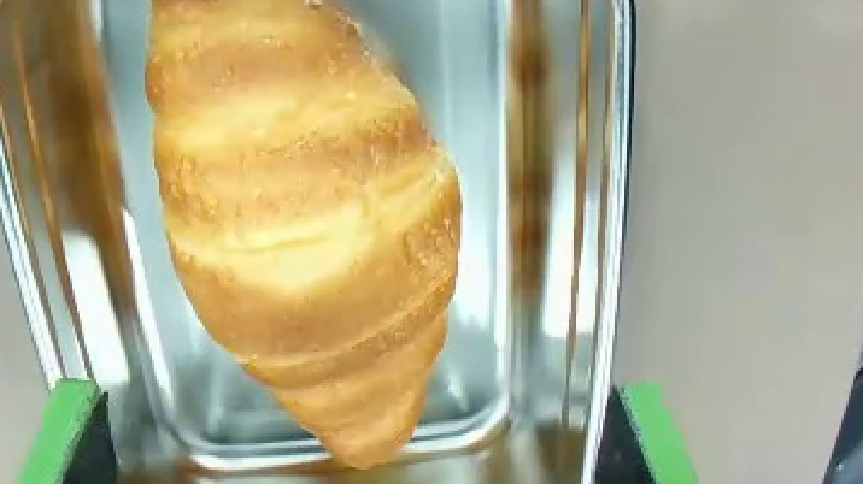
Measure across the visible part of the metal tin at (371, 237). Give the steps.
Real span: about 12.7 cm
Opposite edges: (10, 253), (620, 227)
Span in pixels = sqrt((620 - 10)^2 + (253 - 227)^2) = 611 px
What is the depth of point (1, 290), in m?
0.237
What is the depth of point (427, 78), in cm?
22.2
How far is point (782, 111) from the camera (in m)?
0.233
